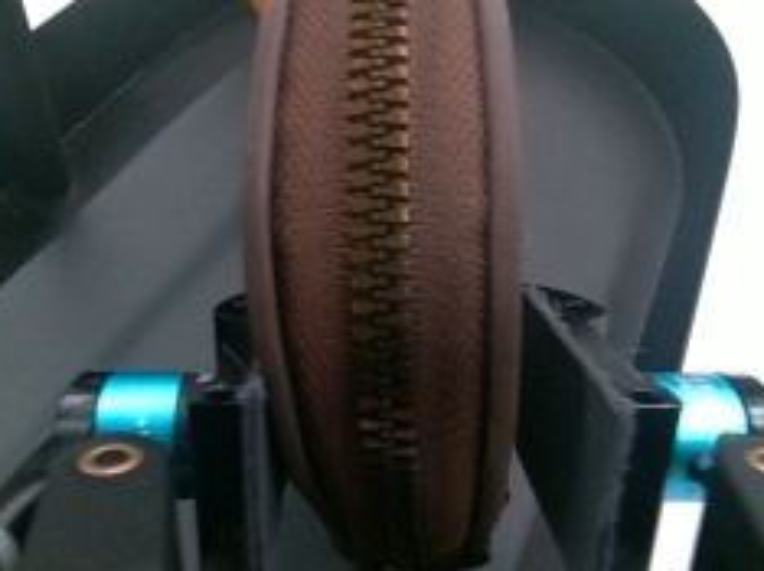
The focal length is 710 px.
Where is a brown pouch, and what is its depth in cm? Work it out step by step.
Pixel: (383, 181)
Edge pixels: (246, 261), (517, 261)
Size in pixels = 517 − 246 = 271 px
Actual size ≈ 2.7 cm
Depth = focal length × actual size ÷ size in pixels = 710 × 2.7 ÷ 271 = 7.1 cm
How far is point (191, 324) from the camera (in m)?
0.150
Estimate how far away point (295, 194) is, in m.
0.070
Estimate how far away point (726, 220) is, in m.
0.183
